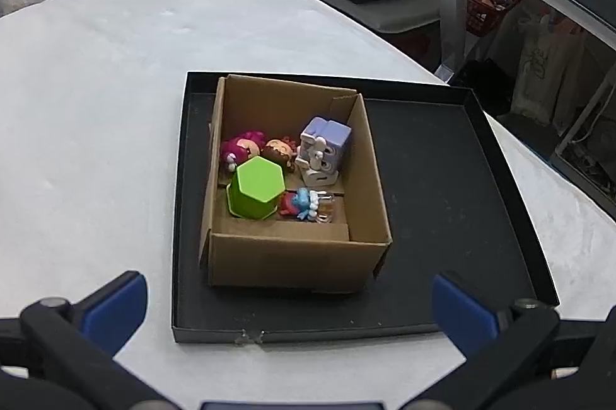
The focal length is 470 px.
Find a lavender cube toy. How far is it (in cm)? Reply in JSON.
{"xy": [326, 138], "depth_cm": 46.9}
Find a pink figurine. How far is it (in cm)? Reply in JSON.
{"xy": [239, 150], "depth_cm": 47.6}
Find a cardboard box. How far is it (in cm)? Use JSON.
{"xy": [337, 255], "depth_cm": 37.3}
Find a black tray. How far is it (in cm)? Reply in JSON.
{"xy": [456, 210], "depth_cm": 52.9}
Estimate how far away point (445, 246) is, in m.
0.493
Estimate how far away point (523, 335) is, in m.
0.078
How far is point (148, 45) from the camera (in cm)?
65.9
